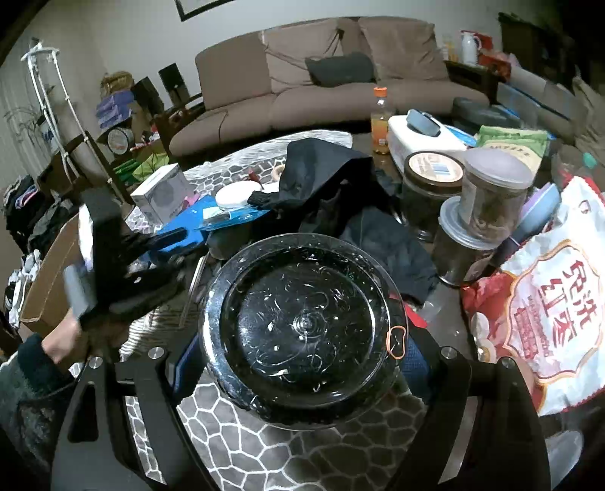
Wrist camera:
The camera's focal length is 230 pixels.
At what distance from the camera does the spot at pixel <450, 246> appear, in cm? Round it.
Around 22 centimeters
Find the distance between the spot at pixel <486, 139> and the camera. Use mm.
Around 334 millimeters
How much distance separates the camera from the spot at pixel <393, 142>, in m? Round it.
Around 0.42 meters
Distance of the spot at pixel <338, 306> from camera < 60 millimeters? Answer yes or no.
No
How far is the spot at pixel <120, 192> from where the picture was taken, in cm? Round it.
Around 117 centimeters
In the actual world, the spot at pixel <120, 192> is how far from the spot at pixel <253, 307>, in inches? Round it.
Around 64 inches
